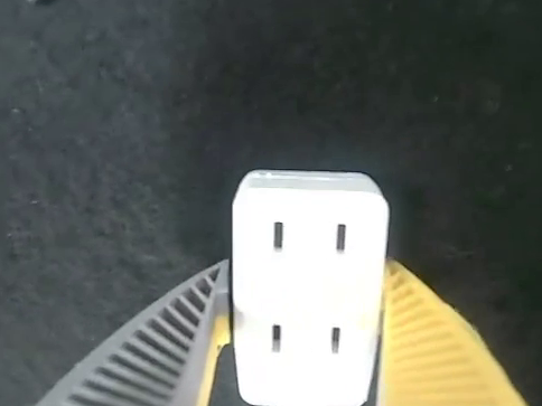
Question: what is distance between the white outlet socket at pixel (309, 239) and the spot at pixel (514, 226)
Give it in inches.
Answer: Approx. 2.3 inches

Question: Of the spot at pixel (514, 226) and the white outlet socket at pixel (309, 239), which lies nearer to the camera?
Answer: The white outlet socket at pixel (309, 239)

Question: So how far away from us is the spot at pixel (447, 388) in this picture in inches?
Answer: Approx. 3.5 inches

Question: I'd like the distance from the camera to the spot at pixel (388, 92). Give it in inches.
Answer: Approx. 4.8 inches

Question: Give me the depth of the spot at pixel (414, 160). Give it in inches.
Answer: Approx. 5.0 inches

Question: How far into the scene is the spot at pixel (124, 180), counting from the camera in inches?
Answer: Approx. 5.2 inches

